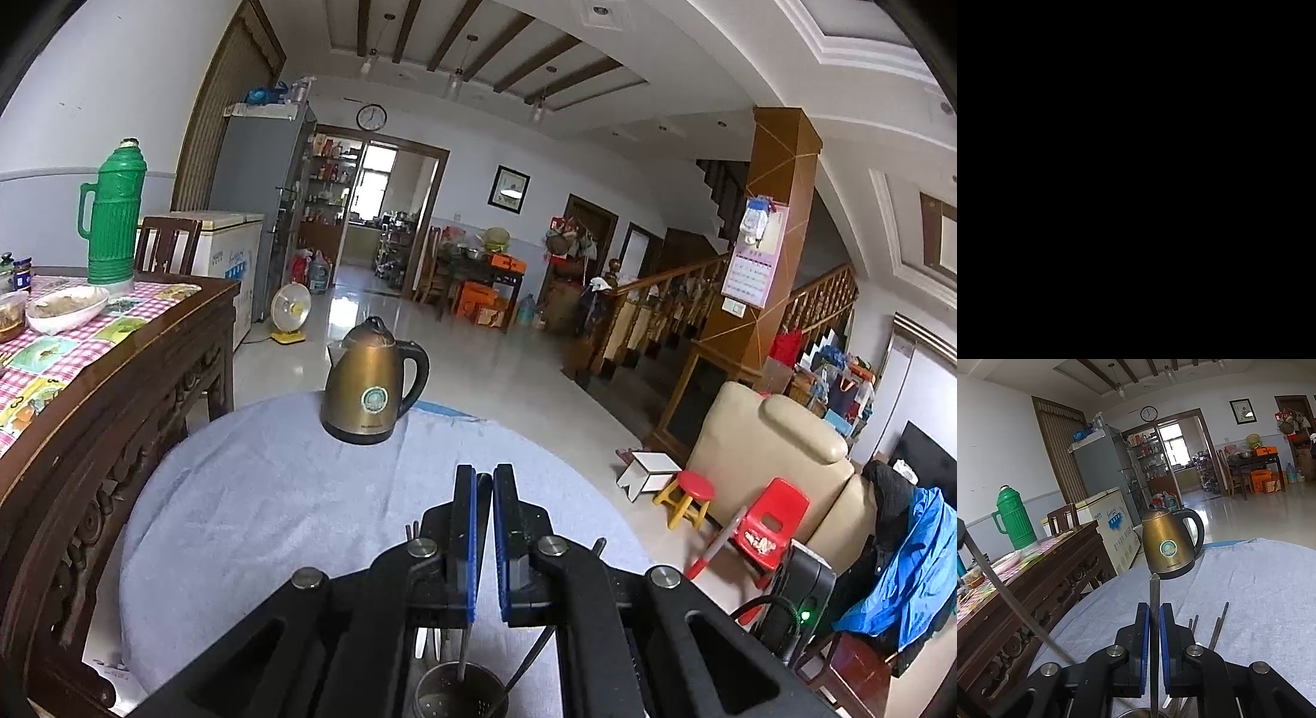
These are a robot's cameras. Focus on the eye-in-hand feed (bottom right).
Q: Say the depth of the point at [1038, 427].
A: Approx. 7.6 ft
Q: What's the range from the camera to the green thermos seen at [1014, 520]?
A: Approx. 2.8 ft
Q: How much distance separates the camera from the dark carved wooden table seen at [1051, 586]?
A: Approx. 2.2 ft
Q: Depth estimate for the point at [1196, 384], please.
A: Approx. 11.9 ft
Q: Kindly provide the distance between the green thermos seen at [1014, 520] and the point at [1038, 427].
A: Approx. 7.0 ft
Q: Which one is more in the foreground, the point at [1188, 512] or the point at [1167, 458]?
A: The point at [1188, 512]
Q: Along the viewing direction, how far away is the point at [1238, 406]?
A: Approx. 11.8 ft
